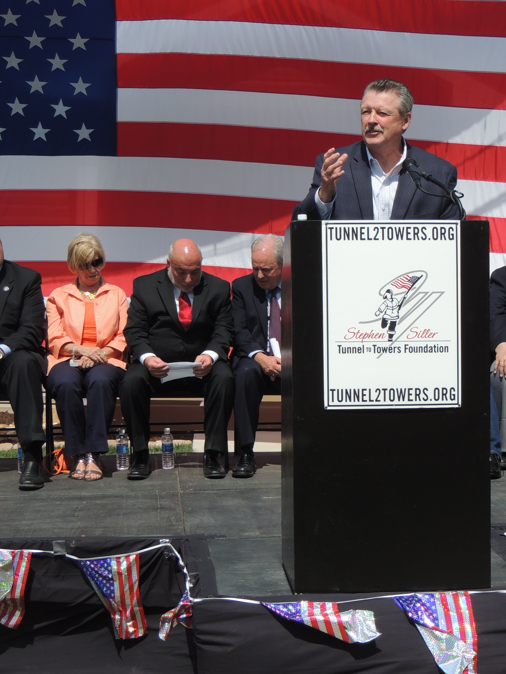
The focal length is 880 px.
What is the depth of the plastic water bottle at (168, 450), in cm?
474.2
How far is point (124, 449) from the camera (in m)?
4.676
